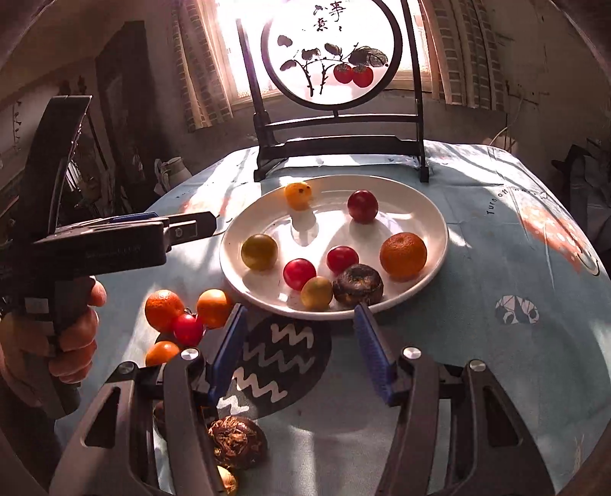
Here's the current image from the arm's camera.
Need the closer of the plate @ 435,214 and the point at 291,173 to the camera. The plate @ 435,214
Taking depth into account, what's the distance between the plate @ 435,214 and the point at 131,256? 28.2 centimetres
Tell me how far it is between the point at 135,133 and the point at 288,123. 141.9 centimetres
Please determine how far apart the point at 424,161 and the point at 301,61 are. 32.6 centimetres
Distance from camera to the point at 135,133: does it exceed 90 centimetres? Write 1 for yes and 0 for no. 1
